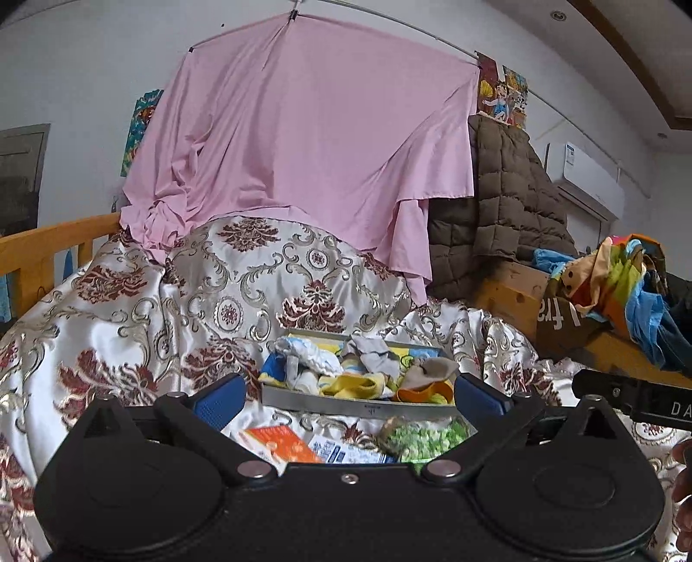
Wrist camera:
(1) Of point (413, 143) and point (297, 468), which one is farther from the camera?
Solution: Point (413, 143)
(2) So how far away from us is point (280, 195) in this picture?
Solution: Approx. 110.3 centimetres
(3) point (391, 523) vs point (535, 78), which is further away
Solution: Point (535, 78)
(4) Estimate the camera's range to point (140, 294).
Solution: Approx. 45.6 centimetres
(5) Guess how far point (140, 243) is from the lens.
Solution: Approx. 71.1 centimetres
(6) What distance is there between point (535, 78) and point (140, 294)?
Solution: Approx. 216.8 centimetres
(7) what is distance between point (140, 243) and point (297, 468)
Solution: Approx. 86.2 centimetres
